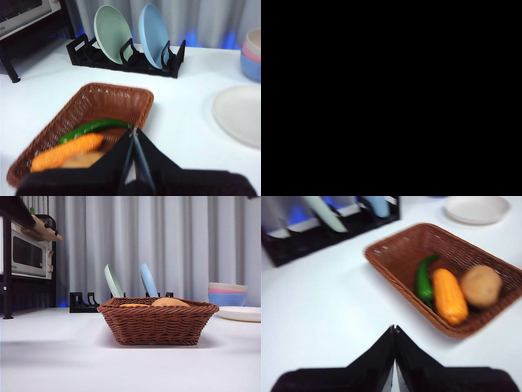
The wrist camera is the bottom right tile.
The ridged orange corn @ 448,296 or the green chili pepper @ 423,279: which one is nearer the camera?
The ridged orange corn is the nearer one.

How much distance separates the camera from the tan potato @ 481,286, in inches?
About 11.5in.

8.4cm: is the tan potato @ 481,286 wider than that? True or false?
False

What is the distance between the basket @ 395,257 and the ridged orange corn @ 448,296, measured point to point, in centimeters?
About 19.4cm.

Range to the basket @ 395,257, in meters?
Estimated at 0.452m.

